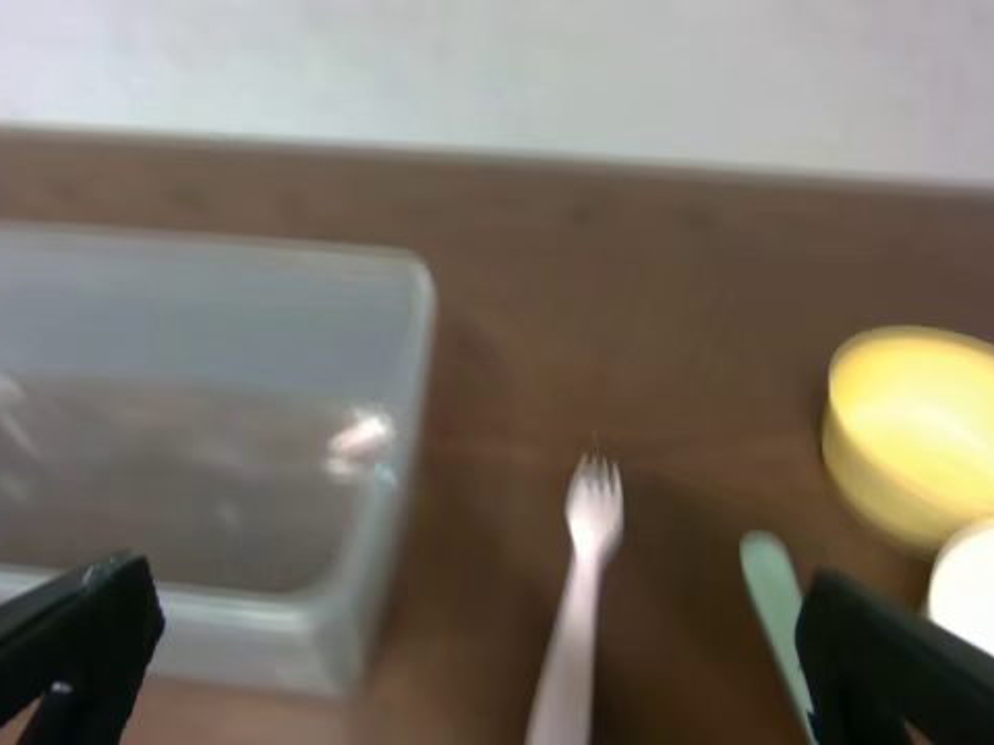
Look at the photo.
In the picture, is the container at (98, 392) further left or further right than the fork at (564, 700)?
left
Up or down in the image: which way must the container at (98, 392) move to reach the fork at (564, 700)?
down
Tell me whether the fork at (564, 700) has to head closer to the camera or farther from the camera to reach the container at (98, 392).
farther
